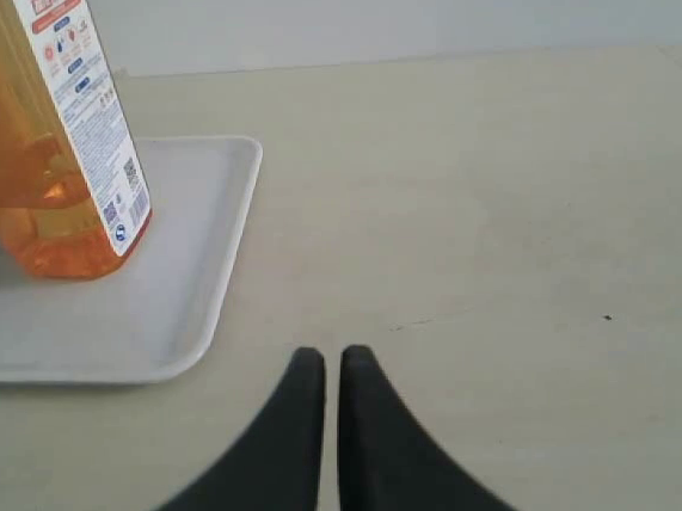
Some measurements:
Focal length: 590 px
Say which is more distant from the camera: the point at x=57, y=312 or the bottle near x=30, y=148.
The point at x=57, y=312 is further away.

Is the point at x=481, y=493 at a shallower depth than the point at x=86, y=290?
Yes.

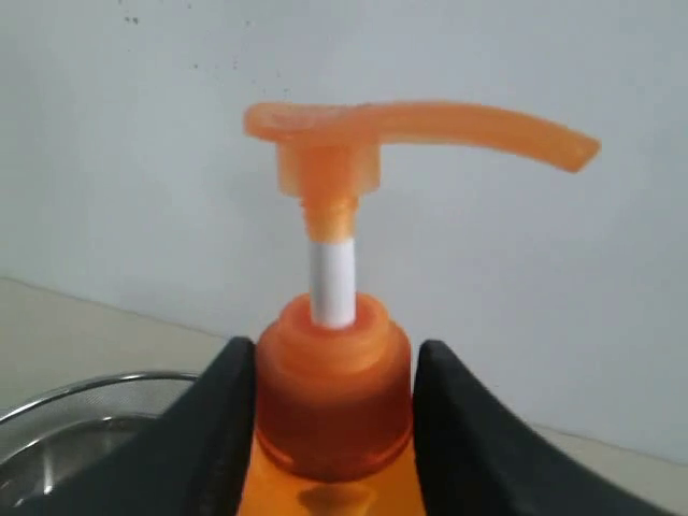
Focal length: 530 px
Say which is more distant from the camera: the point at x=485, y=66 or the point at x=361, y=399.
The point at x=485, y=66 is further away.

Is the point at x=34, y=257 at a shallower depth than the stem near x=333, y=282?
No.

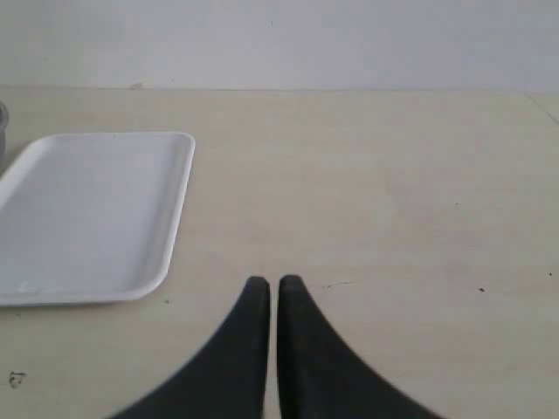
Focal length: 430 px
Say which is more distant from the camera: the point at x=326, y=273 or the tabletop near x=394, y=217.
The tabletop near x=394, y=217 is further away.

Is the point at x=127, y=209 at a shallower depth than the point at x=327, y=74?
Yes.

